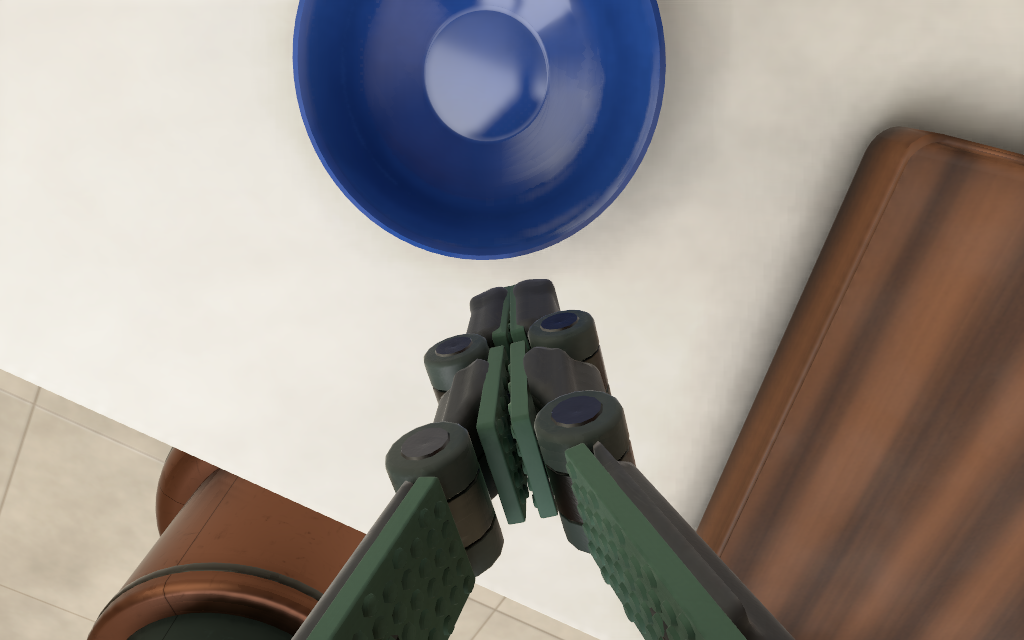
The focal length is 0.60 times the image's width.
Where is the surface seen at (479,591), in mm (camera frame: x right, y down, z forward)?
(-70, 581, 1336)

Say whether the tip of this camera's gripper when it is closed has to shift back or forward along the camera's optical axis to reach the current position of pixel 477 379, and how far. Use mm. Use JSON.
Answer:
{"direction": "back", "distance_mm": 38}

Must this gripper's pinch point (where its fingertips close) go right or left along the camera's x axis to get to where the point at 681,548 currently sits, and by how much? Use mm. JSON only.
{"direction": "right", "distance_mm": 19}

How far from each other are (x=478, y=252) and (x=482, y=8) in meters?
0.084

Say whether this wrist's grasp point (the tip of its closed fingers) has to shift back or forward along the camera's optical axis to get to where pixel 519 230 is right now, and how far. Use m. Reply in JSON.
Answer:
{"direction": "forward", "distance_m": 0.041}

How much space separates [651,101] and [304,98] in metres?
0.104

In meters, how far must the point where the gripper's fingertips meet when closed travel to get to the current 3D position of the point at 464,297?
0.094

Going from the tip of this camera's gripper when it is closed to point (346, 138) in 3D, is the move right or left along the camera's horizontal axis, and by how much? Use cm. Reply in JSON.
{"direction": "left", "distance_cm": 5.6}

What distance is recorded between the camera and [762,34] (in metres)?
0.219

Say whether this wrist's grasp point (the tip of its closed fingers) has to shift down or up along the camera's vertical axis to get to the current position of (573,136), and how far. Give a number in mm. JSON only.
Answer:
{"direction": "up", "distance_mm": 72}

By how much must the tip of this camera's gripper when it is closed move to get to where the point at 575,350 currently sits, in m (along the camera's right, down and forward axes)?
(0.012, -0.001, -0.030)

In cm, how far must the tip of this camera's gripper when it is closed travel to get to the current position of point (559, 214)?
5.9

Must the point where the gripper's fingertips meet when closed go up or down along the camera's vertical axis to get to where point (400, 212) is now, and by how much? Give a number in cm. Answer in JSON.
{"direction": "up", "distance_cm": 4.3}

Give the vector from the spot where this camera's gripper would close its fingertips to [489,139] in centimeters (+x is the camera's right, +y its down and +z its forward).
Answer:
(-1.1, -7.4, 5.8)

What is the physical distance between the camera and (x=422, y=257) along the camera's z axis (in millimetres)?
254

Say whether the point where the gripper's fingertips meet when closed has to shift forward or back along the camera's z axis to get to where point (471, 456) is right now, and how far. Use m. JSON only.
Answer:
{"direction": "back", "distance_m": 0.059}

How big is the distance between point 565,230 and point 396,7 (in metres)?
0.093

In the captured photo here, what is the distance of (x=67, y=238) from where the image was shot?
0.253 m

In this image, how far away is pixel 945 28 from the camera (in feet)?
0.713

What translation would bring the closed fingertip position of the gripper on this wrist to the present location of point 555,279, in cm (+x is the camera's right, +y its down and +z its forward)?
(1.6, -2.4, 8.6)
